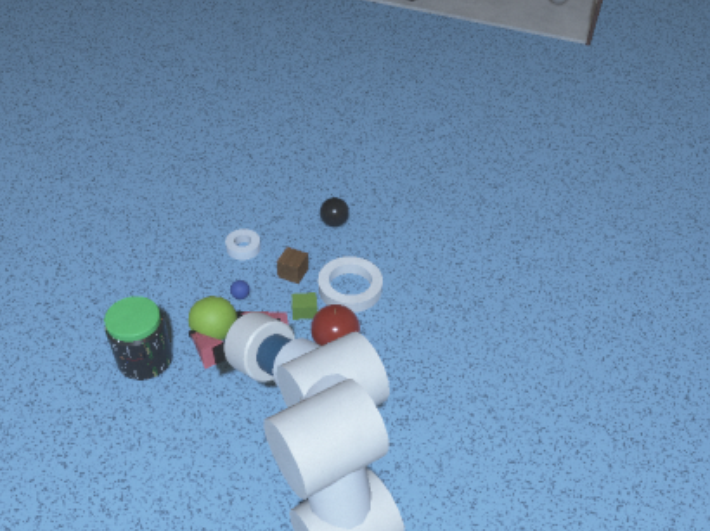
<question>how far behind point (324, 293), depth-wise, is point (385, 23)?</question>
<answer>It's 0.732 metres farther away.</answer>
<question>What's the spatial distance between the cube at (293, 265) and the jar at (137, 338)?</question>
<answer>They're about 0.314 metres apart.</answer>
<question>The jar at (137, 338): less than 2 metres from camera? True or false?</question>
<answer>True</answer>
